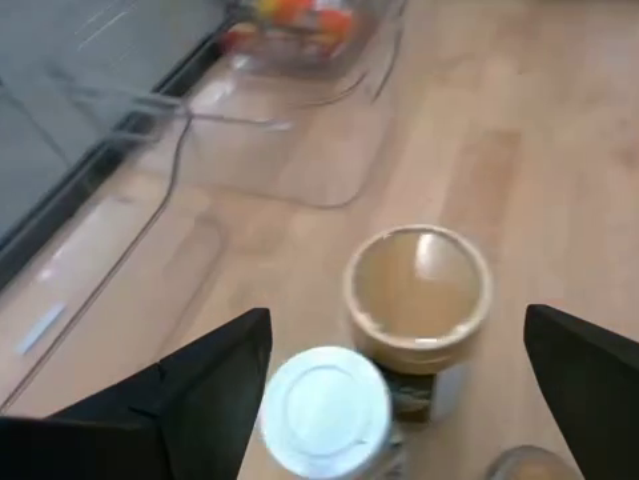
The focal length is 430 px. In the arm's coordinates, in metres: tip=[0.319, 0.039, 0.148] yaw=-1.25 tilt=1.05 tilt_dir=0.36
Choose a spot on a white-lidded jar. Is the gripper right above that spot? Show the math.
White-lidded jar: at (324, 408)
Going straight down, the gripper lands at: (394, 388)
Gap right in the image ≈ -0.024 m
Gap up in the image ≈ -0.006 m
Image right, in the arm's axes = (cos(yaw), sin(yaw)) = (cos(-1.25), sin(-1.25)) = (0.315, -0.949)
Image up, in the arm's axes = (-sin(yaw), cos(yaw)) = (0.949, 0.315)
Move = gap right × image right + gap up × image up = -0.024 × (0.315, -0.949) + (-0.006) × (0.949, 0.315) = (-0.013, 0.021) m
Target = tip + move = (0.319, 0.039) + (-0.013, 0.021) = (0.306, 0.060) m
Length of the move = √((-0.013)² + 0.021²) = 0.025 m
Lined up (within 0.02 m)? 0.025 ≥ 0.02, so no
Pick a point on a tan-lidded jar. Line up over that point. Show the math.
Tan-lidded jar: at (417, 296)
Going straight down, the gripper lands at: (394, 388)
Gap right in the image ≈ 0.012 m
Gap up in the image ≈ 0.041 m
Image right, in the arm's axes = (cos(yaw), sin(yaw)) = (cos(-1.25), sin(-1.25)) = (0.315, -0.949)
Image up, in the arm's axes = (-sin(yaw), cos(yaw)) = (0.949, 0.315)
Move = gap right × image right + gap up × image up = 0.012 × (0.315, -0.949) + 0.041 × (0.949, 0.315) = (0.043, 0.002) m
Target = tip + move = (0.319, 0.039) + (0.043, 0.002) = (0.362, 0.041) m
Length of the move = √(0.043² + 0.002²) = 0.043 m
Already lined up (within 0.02 m)? 0.043 ≥ 0.02, so no
